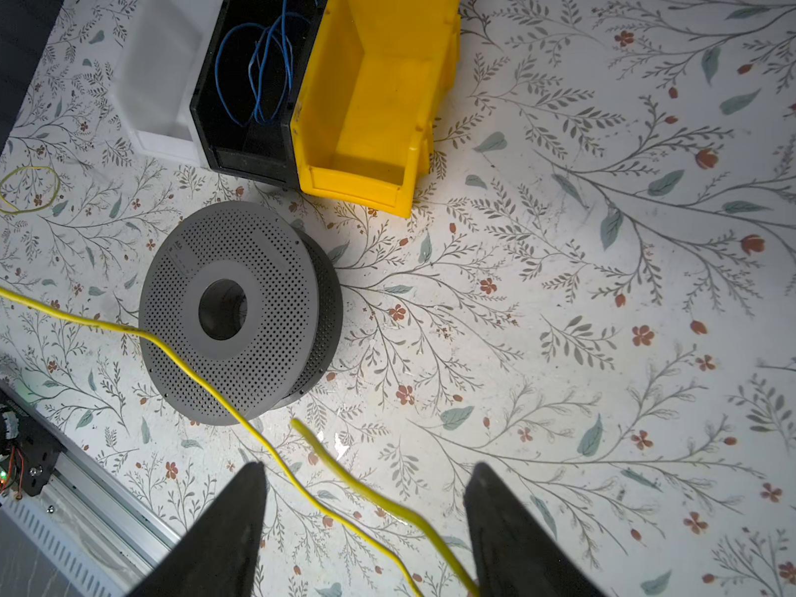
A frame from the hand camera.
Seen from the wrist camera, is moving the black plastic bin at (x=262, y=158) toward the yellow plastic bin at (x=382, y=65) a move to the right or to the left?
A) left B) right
B)
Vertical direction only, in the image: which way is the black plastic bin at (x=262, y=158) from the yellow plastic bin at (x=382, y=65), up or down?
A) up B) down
B)
